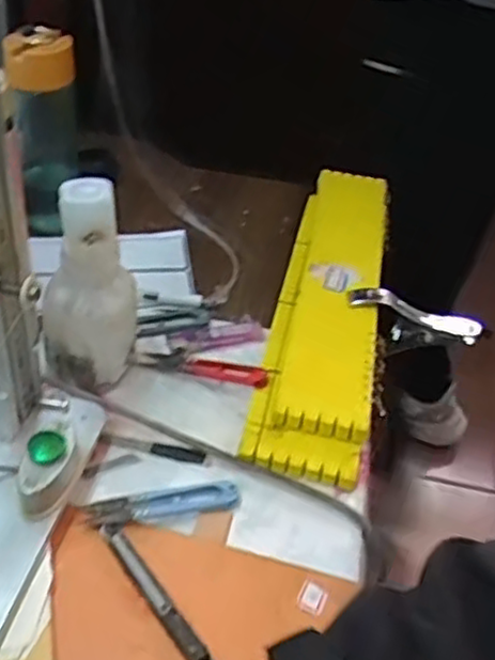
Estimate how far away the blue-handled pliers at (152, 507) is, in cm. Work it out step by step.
Edges: (87, 518), (239, 494)
Actual size across the line of sight ≈ 9.8 cm
Apparent size = √((239 - 87)² + (518 - 494)²) = 154 px
Focal length ≈ 730 px
Depth = focal length × actual size / apparent size = 730 × 9.8 / 154 = 46.5 cm
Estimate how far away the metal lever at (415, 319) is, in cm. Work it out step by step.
Edges: (347, 293), (481, 339)
Actual size across the line of sight ≈ 12.0 cm
Apparent size = √((481 - 347)² + (339 - 293)²) = 142 px
Depth = focal length × actual size / apparent size = 730 × 12.0 / 142 = 61.7 cm
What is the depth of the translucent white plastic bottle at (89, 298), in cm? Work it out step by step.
Edges: (90, 178), (89, 391)
Actual size across the line of sight ≈ 14.9 cm
Apparent size = √((90 - 89)² + (391 - 178)²) = 213 px
Depth = focal length × actual size / apparent size = 730 × 14.9 / 213 = 51.1 cm
